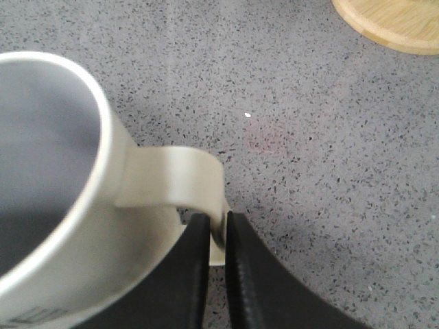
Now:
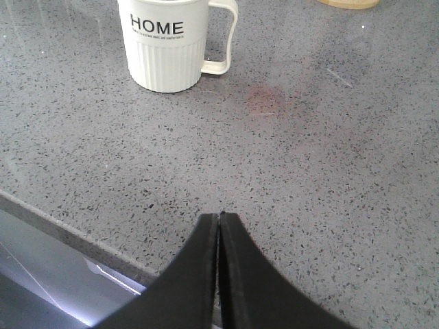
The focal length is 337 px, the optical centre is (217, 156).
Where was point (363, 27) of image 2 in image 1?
out of view
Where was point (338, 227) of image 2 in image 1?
out of view
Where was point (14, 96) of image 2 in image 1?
out of view
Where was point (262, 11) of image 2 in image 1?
[273, 82]
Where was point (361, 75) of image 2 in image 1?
out of view
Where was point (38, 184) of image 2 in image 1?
out of view
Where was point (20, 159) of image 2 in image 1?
out of view
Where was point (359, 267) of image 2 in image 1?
out of view
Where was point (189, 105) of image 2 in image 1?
out of view
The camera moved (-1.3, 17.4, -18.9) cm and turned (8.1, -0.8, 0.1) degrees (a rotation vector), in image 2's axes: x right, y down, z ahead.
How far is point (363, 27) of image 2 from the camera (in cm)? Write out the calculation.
Match in image 1: out of view, so can't triangulate
Estimated depth ≈ 45.3 cm
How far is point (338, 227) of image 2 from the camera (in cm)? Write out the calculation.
Match in image 1: out of view, so can't triangulate
Estimated depth ≈ 25.3 cm
